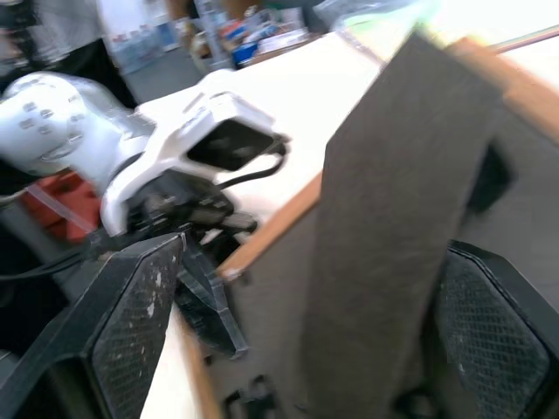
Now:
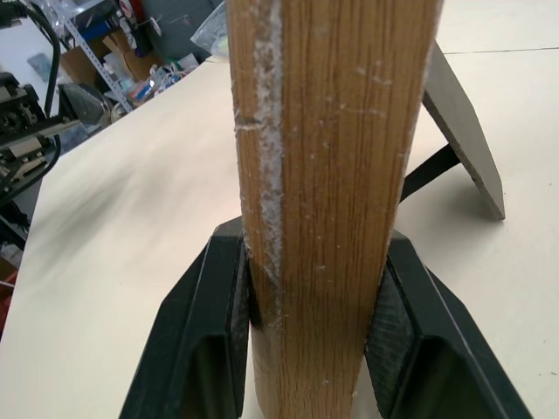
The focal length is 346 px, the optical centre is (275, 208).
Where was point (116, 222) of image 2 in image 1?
hidden
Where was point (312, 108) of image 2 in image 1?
moved
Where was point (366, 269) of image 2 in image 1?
moved
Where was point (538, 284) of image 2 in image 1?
out of view
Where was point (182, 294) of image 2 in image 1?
on the gripper
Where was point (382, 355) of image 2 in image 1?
on the gripper
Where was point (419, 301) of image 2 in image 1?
on the gripper
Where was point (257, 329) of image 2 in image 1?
on the gripper
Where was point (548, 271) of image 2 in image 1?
out of view
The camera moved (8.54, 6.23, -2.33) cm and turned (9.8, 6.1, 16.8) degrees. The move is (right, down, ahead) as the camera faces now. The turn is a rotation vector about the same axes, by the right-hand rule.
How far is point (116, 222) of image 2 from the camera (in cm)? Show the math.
In image 1: hidden, so can't triangulate
Depth by eye: about 31.2 cm
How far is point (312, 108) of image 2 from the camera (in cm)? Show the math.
In image 1: it moved, so can't triangulate
Depth by eye: about 5.5 cm
